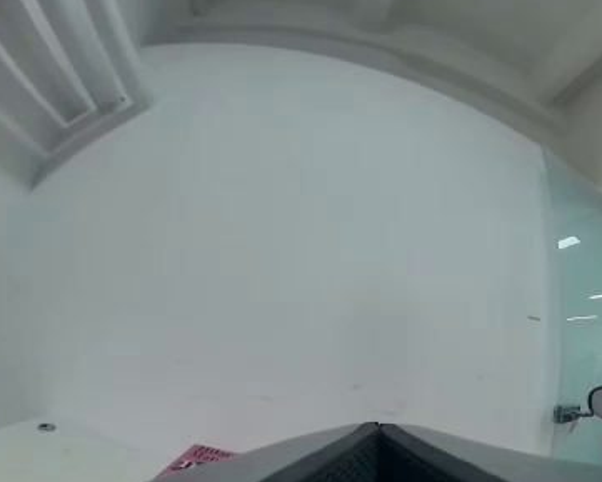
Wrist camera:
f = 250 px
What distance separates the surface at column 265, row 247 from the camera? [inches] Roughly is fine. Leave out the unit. 34
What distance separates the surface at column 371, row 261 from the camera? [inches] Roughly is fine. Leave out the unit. 33
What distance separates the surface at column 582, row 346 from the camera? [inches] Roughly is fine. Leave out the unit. 26
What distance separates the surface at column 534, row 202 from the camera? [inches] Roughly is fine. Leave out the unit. 38
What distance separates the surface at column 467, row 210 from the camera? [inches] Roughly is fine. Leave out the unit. 36
